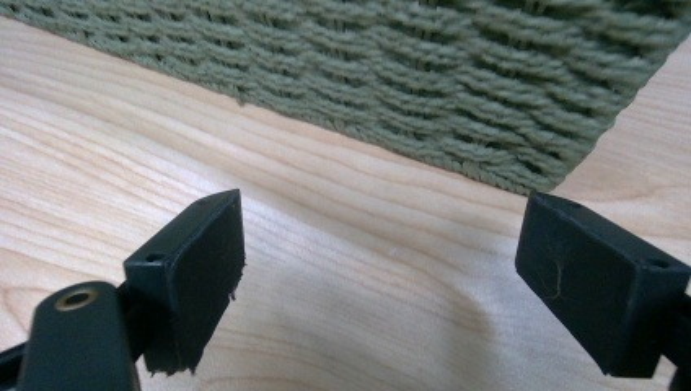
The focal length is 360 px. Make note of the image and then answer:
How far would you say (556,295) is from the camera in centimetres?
8.1

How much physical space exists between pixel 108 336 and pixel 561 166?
5.05 inches

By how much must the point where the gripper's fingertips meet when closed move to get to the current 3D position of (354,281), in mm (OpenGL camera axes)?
(-6, -22, -6)

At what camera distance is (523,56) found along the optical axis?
0.316 ft

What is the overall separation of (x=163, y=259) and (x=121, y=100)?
0.139 meters

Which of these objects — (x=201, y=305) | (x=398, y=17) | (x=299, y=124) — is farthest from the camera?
(x=299, y=124)

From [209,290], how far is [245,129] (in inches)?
3.71

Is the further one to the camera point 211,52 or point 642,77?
point 211,52

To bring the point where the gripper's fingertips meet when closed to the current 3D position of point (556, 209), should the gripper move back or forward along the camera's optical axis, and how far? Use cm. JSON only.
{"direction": "back", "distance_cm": 3.2}

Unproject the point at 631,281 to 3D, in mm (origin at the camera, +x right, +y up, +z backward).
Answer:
(51, -15, -62)

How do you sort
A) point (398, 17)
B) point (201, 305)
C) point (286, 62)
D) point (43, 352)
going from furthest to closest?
point (286, 62)
point (398, 17)
point (201, 305)
point (43, 352)

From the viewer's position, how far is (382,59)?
0.117m

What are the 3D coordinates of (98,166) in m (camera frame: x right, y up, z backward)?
(-0.101, 0.012, -0.145)

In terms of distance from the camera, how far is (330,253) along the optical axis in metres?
0.124

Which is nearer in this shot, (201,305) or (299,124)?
(201,305)

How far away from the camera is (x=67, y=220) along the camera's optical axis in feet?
0.432

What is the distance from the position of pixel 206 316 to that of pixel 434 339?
68mm

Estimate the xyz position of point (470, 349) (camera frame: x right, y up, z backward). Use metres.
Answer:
(0.038, -0.047, -0.106)

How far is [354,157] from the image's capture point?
146mm

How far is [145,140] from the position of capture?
152mm

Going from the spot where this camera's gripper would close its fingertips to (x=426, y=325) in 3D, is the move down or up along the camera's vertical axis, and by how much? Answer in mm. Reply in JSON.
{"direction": "down", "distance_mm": 34}

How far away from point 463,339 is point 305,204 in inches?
2.77

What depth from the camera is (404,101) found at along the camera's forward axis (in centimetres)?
12.5

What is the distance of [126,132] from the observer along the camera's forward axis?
155mm

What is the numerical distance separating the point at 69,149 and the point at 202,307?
124 mm

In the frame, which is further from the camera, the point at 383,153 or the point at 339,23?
the point at 383,153

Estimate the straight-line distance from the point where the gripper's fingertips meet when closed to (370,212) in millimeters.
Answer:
20
